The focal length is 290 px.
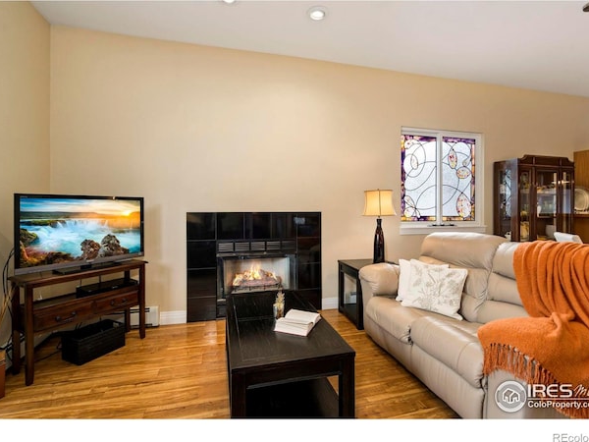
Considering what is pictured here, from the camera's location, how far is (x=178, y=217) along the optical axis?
9.91 feet

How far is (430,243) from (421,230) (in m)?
1.16

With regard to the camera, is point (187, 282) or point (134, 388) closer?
point (134, 388)

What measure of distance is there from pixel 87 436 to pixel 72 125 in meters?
2.83

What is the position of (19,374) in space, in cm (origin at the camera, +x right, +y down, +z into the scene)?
(-195, 109, 209)

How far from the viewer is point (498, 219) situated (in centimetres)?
392

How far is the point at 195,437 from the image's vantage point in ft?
2.91

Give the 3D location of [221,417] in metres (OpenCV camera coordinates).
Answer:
(-0.41, 1.10, 1.63)

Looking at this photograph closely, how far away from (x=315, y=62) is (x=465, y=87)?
213cm

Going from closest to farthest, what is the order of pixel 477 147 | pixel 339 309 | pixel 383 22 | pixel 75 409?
pixel 75 409 < pixel 383 22 < pixel 339 309 < pixel 477 147

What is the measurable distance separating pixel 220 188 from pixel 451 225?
9.98 feet

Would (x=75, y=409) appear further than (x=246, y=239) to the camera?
No

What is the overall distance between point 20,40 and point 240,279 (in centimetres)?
273

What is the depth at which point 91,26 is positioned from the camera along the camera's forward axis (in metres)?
2.73

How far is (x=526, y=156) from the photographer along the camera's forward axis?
3.69 metres

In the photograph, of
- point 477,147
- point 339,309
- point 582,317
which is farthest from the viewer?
point 477,147

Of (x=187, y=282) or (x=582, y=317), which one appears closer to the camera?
(x=582, y=317)

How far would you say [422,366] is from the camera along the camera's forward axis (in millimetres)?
1803

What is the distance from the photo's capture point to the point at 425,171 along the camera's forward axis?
3820 millimetres

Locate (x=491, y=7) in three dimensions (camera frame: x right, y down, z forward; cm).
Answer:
(168, -182, 242)

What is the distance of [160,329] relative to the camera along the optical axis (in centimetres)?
288

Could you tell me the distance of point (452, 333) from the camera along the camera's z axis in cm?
166

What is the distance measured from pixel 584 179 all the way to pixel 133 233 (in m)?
6.08
